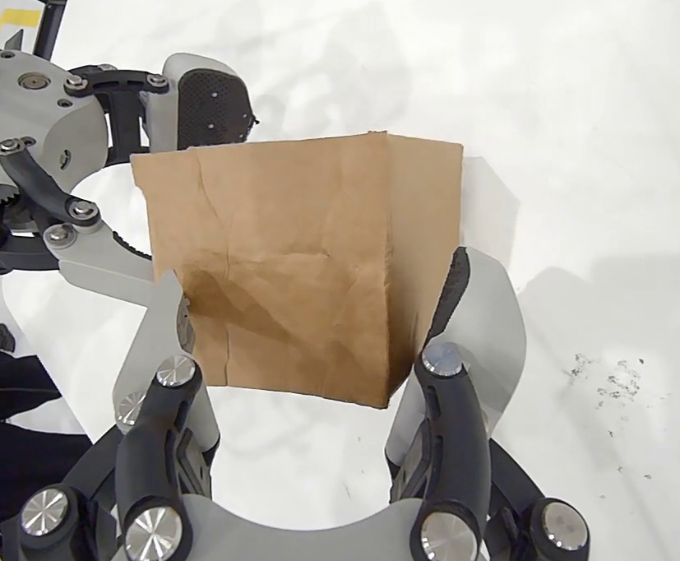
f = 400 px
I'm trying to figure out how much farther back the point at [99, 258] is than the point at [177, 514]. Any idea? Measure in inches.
roughly 2.9 inches
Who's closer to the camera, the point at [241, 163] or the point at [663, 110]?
the point at [241, 163]
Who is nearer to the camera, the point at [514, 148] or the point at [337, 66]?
the point at [514, 148]
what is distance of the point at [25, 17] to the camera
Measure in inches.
roughly 66.4 inches
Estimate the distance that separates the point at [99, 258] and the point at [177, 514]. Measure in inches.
roughly 4.2 inches
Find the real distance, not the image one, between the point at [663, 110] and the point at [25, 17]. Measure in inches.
roughly 99.1 inches
